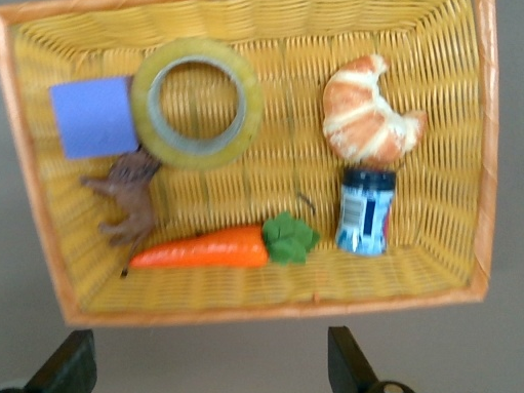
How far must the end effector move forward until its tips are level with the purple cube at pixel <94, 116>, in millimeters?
Approx. 172 millimeters.
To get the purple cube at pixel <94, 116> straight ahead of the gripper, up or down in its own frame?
To aim directly at the purple cube at pixel <94, 116>, the end effector must shift, in its own frame, up.
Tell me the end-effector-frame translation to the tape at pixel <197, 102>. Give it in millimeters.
The TCP reaches the tape at pixel <197, 102> after a tool-frame translation of 27 millimeters to the left, 117 millimeters up and 232 millimeters forward.
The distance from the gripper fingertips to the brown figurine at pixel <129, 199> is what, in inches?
About 9.5 inches straight-line.
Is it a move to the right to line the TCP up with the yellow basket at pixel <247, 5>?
yes
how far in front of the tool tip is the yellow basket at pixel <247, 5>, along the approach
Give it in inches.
6.9 inches.
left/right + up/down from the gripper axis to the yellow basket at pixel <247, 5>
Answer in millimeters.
It's 19 millimeters to the right and 188 millimeters up.
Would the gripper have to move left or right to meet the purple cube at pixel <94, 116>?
Should be left.
